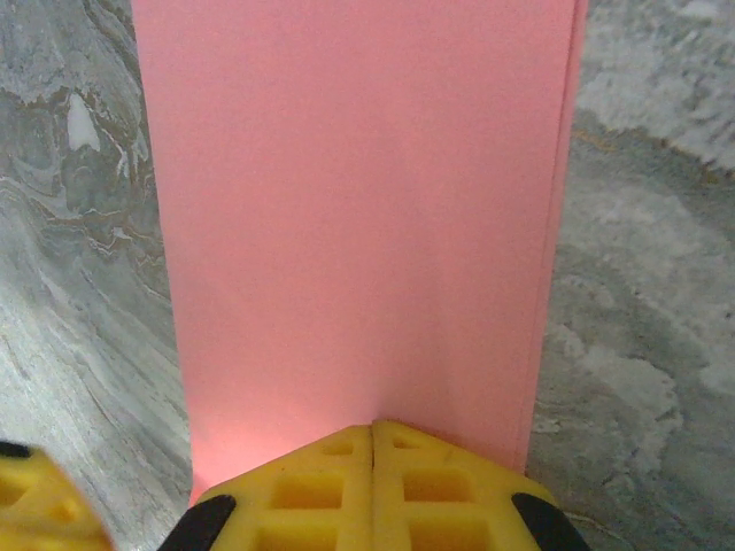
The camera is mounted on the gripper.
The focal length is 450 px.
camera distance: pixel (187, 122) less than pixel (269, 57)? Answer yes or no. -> No.
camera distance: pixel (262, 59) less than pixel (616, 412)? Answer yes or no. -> No.
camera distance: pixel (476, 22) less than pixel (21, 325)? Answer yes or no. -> Yes.
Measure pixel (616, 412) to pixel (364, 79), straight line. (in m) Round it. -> 0.07
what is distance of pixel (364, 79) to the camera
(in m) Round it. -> 0.08
